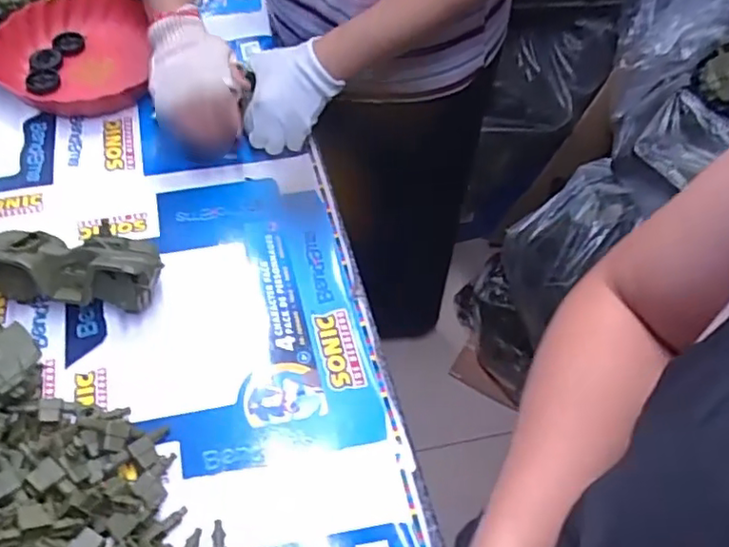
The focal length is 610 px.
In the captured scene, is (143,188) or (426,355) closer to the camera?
(143,188)

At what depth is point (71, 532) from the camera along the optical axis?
43.0 centimetres

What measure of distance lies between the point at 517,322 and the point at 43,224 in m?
0.943

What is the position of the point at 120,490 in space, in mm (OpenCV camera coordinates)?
(-198, 176, 471)

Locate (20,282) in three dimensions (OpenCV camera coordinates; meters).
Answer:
(-0.341, 0.009, 0.575)

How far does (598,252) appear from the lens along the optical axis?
1030 millimetres

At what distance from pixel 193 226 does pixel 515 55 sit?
864 mm

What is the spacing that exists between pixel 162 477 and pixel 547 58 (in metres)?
1.143

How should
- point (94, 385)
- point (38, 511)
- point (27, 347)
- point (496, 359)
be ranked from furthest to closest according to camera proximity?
point (496, 359) → point (94, 385) → point (27, 347) → point (38, 511)

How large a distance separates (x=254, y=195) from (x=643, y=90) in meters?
0.873

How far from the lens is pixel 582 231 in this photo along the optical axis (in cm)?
105.5

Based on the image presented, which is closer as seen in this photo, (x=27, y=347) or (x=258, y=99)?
(x=27, y=347)

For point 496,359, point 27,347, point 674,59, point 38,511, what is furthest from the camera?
point 496,359

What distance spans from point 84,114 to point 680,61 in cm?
106.1

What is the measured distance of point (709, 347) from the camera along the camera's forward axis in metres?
0.227

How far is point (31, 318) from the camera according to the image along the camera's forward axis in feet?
1.951

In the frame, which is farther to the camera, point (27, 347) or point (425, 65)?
point (425, 65)

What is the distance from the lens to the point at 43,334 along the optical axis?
23.16 inches

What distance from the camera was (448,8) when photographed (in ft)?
2.146

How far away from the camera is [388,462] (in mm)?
541

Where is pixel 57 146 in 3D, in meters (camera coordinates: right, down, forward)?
(-0.388, -0.159, 0.745)

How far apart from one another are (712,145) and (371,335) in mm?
655

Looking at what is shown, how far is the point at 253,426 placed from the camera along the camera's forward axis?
54.9 centimetres
